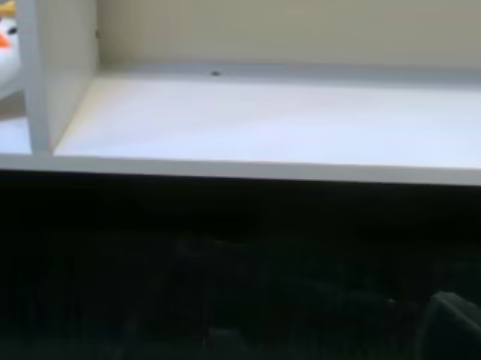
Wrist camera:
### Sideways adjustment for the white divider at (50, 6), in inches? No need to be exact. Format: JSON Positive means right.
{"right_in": -4}

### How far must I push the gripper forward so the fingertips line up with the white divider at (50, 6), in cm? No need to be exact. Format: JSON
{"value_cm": 23}

